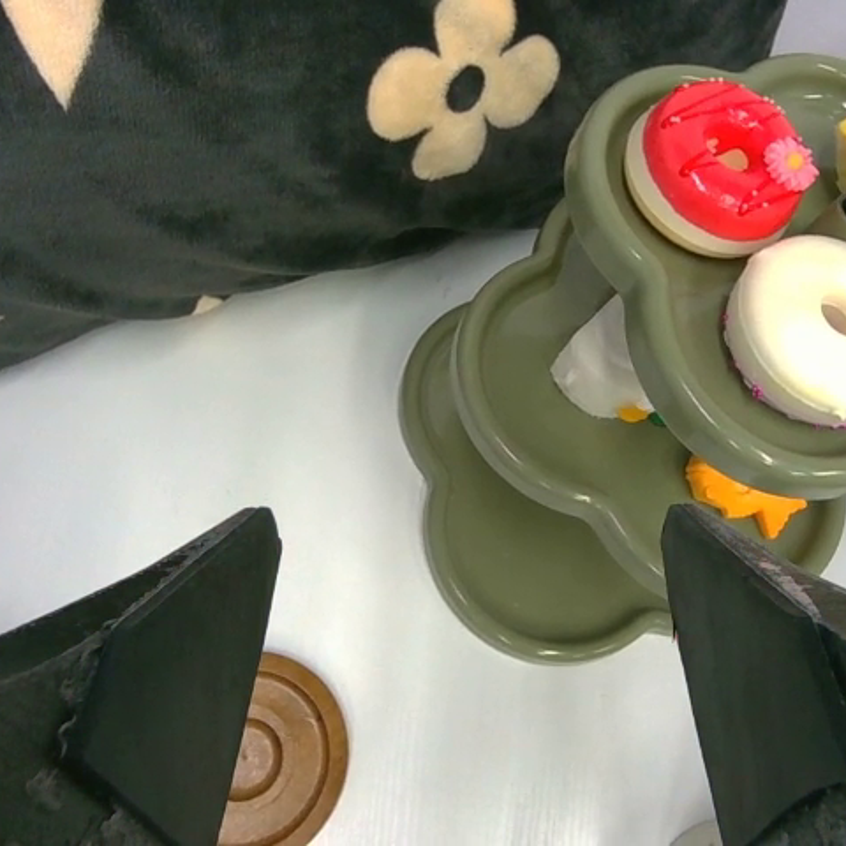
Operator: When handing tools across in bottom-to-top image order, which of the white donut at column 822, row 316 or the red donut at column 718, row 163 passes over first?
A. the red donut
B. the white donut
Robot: B
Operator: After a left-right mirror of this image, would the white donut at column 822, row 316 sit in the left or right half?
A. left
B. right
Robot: A
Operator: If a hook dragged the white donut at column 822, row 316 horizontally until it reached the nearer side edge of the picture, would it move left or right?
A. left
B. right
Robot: B
